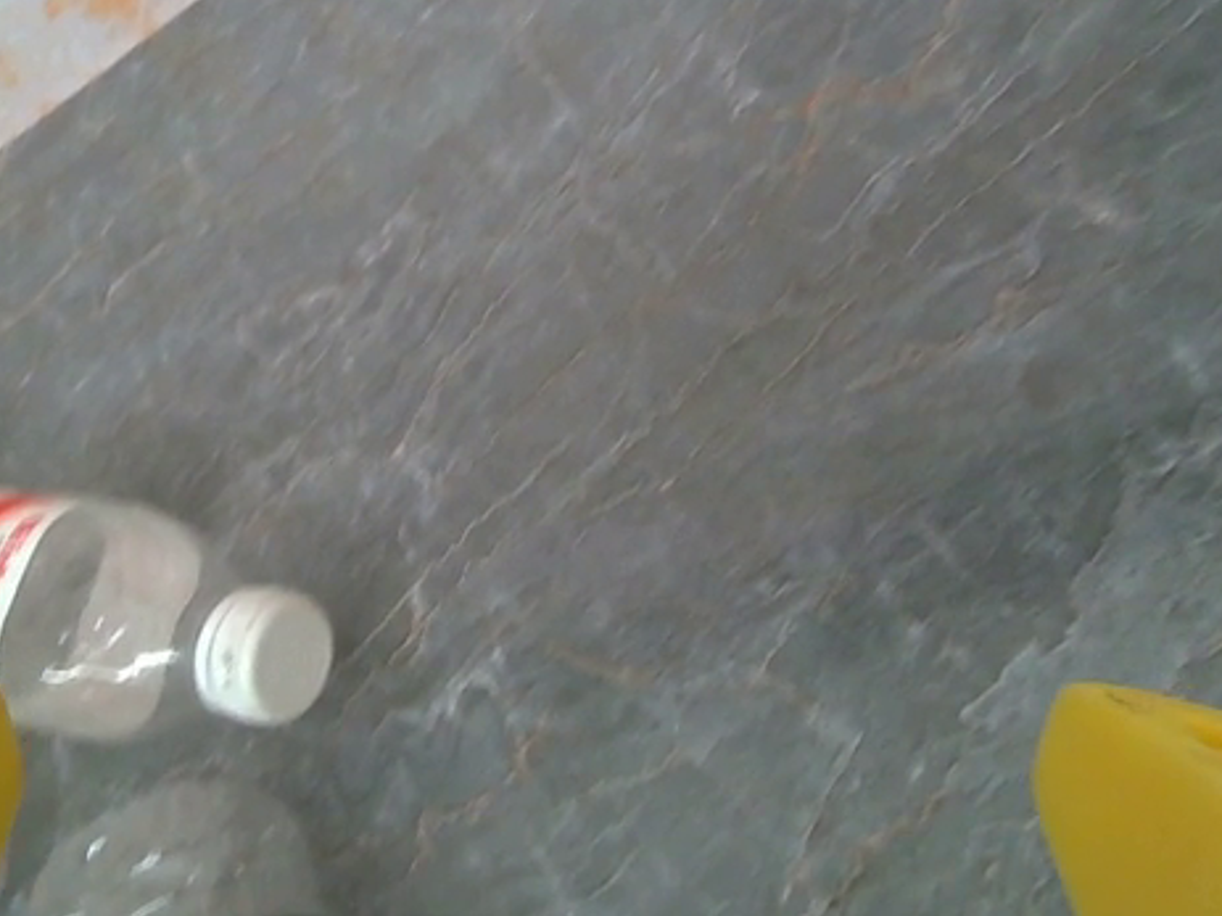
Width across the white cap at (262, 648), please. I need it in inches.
1.3in
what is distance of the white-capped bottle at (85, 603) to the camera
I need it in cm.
26.2cm
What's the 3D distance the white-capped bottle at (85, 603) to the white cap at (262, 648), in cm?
5.4cm
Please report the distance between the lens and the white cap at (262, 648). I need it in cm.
24.3cm
